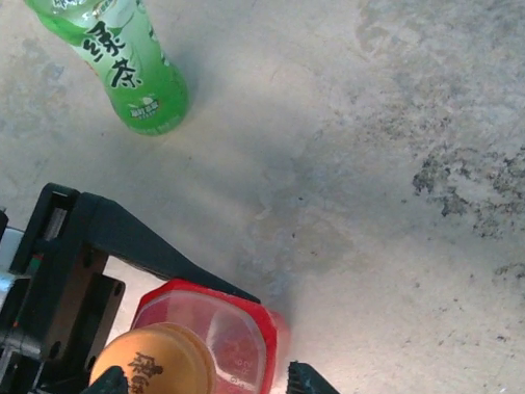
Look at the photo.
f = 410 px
If we cropped this photo down to only its left half, would the green bottle at pixel [110, 31] still be in it?
Yes
Relative to the orange cap at pixel [165, 363], is steering to the right a move toward or away from it?
Away from
If the orange cap at pixel [165, 363] and the green bottle at pixel [110, 31] were lined up directly in front of the lens without changing how far each is from it, which would be at least partly hidden, the green bottle at pixel [110, 31] or the orange cap at pixel [165, 363]?
The green bottle
Suppose a cable pulls the green bottle at pixel [110, 31] and the orange cap at pixel [165, 363] toward the lens at the same speed. Does the green bottle at pixel [110, 31] arrive first?
No
